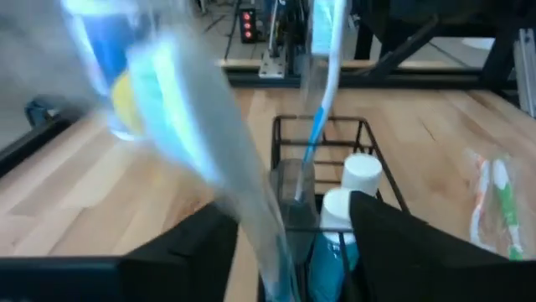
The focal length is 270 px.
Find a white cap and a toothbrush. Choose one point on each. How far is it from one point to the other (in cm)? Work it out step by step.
White cap: pixel (362, 174), depth ≈ 15.8 cm
Toothbrush: pixel (501, 179), depth ≈ 30.0 cm
Gap in the image plane ≈ 20.5 cm
Depth gap = 30.0 − 15.8 = 14.2 cm
Total distance = √(gap in the image plane² + depth gap²) = √(20.5² + 14.2²) = 24.9 cm
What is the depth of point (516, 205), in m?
0.274
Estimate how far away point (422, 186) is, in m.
0.302
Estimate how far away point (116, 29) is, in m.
0.295
